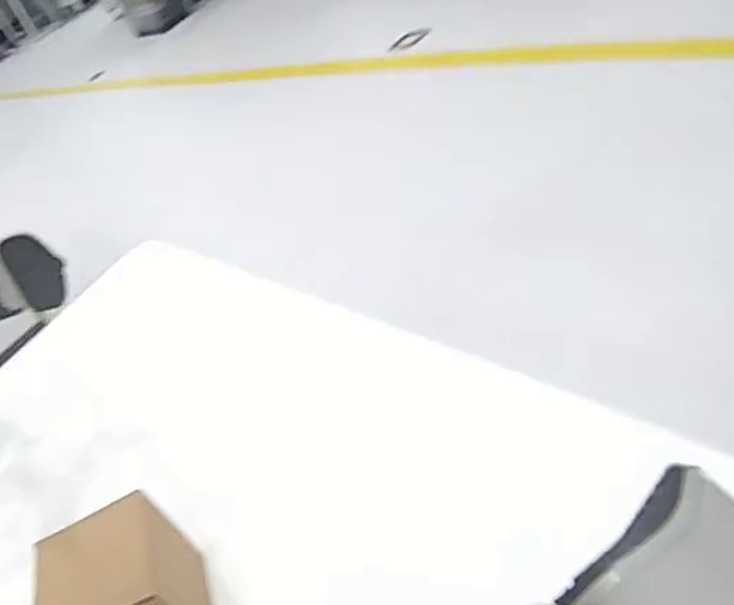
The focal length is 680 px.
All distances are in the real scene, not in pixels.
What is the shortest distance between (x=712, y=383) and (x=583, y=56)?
1227 millimetres

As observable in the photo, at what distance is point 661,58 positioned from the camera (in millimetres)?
1964

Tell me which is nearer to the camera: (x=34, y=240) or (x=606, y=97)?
(x=34, y=240)

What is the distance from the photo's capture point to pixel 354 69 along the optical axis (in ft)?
8.375

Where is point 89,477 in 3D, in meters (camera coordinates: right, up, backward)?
(-0.232, -0.140, -0.516)

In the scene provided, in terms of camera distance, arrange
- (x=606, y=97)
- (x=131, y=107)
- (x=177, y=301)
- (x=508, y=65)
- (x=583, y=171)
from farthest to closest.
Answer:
(x=131, y=107) → (x=508, y=65) → (x=606, y=97) → (x=583, y=171) → (x=177, y=301)

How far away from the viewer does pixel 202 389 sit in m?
0.555

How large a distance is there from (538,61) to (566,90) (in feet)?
0.748

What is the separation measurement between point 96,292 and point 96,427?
0.763ft

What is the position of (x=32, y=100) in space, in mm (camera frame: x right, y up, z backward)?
(-1945, 1224, -3809)

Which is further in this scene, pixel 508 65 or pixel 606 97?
pixel 508 65

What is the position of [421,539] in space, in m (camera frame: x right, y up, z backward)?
(0.032, -0.135, -0.391)

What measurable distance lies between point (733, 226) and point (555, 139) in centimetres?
52.8

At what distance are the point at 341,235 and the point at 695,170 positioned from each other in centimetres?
76.3

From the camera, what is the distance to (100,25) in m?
4.606

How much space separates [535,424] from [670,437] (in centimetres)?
7.2

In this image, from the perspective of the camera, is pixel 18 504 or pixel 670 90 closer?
pixel 18 504

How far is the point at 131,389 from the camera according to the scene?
1.924ft

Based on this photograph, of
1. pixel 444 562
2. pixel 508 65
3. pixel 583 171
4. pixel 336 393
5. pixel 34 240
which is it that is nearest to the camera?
pixel 444 562

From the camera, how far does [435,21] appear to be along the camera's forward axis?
2624mm

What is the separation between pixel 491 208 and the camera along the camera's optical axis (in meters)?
1.676

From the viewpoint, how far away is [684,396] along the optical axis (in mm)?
1158

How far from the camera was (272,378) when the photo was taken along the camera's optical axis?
54.1cm
